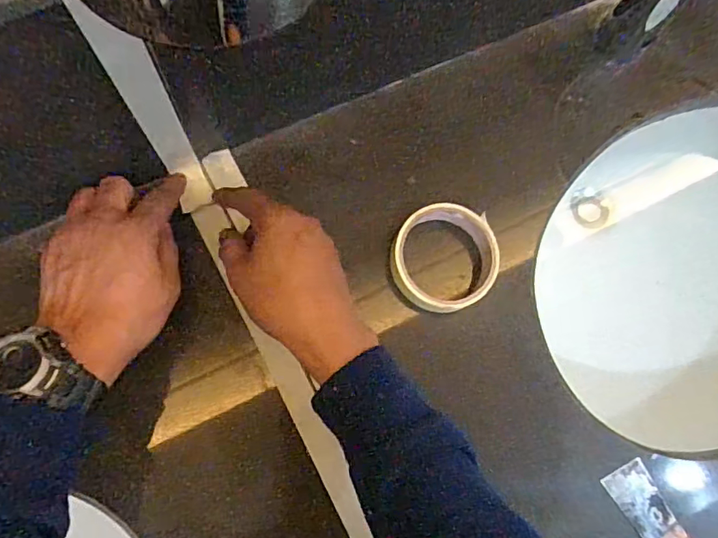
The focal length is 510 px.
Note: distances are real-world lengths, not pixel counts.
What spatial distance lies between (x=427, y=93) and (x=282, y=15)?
13.9 centimetres

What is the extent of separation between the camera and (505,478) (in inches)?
17.19

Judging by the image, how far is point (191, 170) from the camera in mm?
428

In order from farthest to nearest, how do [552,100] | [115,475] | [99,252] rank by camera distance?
1. [552,100]
2. [115,475]
3. [99,252]

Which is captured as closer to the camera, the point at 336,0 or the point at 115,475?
the point at 115,475

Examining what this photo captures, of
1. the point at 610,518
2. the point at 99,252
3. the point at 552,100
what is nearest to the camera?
the point at 99,252

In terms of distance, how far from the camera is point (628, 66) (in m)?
0.505

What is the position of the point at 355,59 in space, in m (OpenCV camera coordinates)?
(-0.003, -0.176, 0.459)

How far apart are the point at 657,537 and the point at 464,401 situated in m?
0.198

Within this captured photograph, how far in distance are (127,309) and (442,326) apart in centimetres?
26.9

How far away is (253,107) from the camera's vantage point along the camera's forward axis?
44.7 centimetres

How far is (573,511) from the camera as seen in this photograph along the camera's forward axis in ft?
1.376

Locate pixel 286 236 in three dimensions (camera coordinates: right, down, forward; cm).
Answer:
(-4.8, -2.0, 34.6)

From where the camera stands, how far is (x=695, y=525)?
1.391 ft

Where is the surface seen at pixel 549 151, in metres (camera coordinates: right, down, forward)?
(0.201, -0.122, 0.553)

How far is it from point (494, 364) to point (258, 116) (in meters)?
0.296

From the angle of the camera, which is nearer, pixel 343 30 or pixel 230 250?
pixel 230 250

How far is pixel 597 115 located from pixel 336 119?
10.58 inches

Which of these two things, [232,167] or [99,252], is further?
[232,167]

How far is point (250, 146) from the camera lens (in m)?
0.452

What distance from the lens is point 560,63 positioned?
1.692 ft

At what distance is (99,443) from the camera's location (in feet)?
1.213

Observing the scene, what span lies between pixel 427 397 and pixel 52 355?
0.306m
